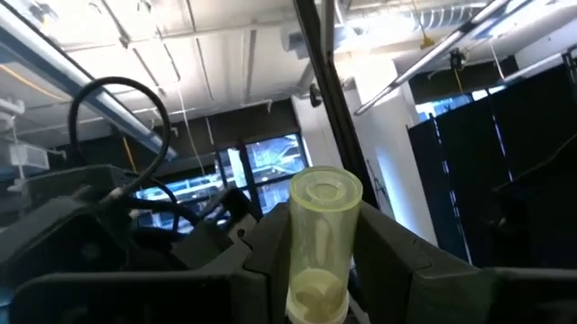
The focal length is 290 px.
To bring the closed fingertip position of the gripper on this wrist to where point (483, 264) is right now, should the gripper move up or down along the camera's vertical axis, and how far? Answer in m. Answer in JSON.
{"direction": "down", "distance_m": 0.786}

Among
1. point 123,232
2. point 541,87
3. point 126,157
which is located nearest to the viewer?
point 123,232

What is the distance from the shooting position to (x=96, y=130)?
4116 millimetres

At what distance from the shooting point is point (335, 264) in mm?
98

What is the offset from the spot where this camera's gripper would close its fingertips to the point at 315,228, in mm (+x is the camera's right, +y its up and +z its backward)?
(-3, -1, 19)

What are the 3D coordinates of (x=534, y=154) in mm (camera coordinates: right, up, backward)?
(1614, 70, -1923)

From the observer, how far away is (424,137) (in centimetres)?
290.4

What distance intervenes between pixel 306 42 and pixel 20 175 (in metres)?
4.648

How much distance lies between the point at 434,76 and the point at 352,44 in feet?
9.788

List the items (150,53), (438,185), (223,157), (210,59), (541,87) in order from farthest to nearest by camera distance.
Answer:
(223,157) > (210,59) > (150,53) > (438,185) > (541,87)

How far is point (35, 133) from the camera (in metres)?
3.730

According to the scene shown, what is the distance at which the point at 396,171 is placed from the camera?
4.594 meters

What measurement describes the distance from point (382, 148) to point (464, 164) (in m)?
2.434

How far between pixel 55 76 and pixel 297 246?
196.9cm

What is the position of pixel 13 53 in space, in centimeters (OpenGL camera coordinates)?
(-124.6, 50.0, -130.1)

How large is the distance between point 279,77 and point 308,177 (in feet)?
15.033

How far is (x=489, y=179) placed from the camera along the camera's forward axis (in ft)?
7.372

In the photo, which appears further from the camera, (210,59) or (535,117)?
(210,59)

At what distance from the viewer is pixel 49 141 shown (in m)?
4.048

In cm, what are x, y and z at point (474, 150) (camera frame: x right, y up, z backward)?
(148.1, 11.4, -234.6)

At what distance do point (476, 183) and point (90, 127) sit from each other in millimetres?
4616

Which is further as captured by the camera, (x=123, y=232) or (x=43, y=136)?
(x=43, y=136)

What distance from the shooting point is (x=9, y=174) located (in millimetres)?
3559

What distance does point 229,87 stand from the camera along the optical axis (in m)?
4.348

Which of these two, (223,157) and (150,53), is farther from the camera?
(223,157)

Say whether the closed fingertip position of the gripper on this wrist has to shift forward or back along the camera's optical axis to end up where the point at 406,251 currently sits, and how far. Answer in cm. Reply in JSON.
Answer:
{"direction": "back", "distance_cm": 4.2}

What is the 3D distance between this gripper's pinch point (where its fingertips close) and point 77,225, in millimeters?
130
